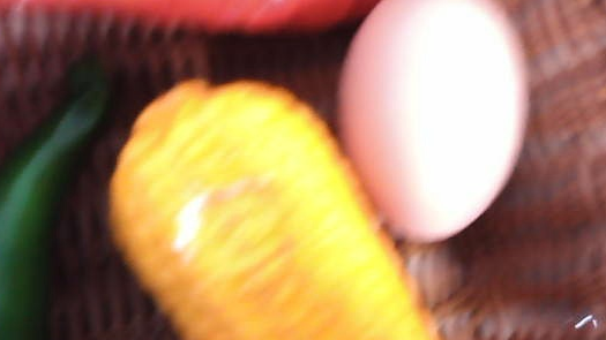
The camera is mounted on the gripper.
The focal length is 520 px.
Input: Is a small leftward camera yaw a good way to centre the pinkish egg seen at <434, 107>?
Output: no
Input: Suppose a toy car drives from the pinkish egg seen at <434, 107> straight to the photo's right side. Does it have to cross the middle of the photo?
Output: no
